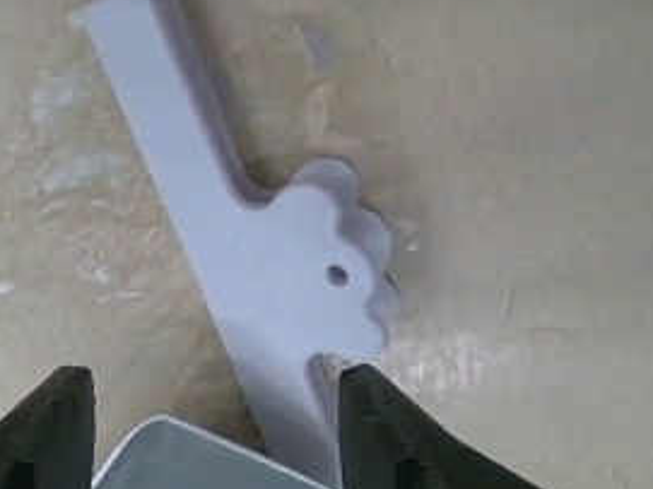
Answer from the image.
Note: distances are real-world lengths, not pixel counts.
For the log: distance between the spot at (495, 258) and the spot at (25, 478)?
approximately 6.2 inches

Depth of the spot at (393, 177) from the viewer?
approximately 9.0 inches

Tell me the distance between the spot at (393, 177) and the spot at (287, 432).
approximately 2.8 inches

What's the depth to the spot at (287, 432)?
approximately 9.5 inches

